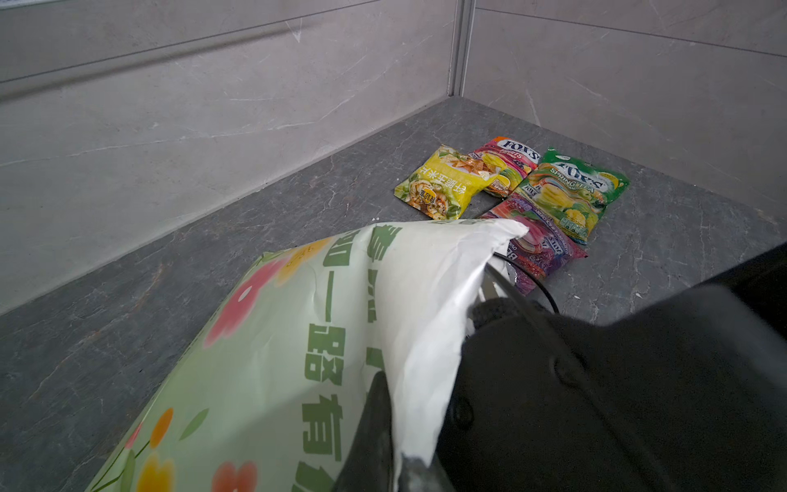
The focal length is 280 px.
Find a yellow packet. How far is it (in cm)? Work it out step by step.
Pixel: (452, 176)
Endpoints: (426, 161), (469, 202)
Span in pixels = √((469 − 426)² + (202 − 161)²) = 59 px
Real span ≈ 10.3 cm
Depth = focal length × real span ÷ span in pixels = 280 × 10.3 ÷ 59 = 48.9 cm
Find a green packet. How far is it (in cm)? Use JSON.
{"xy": [572, 188], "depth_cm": 43.9}
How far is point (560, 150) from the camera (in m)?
0.581
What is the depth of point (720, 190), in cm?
51.8
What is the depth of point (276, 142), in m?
0.535
